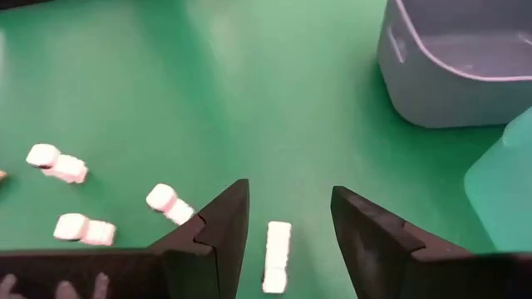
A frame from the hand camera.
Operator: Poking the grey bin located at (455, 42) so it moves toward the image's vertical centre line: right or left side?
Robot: right
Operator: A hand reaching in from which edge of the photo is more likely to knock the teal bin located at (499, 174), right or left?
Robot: right
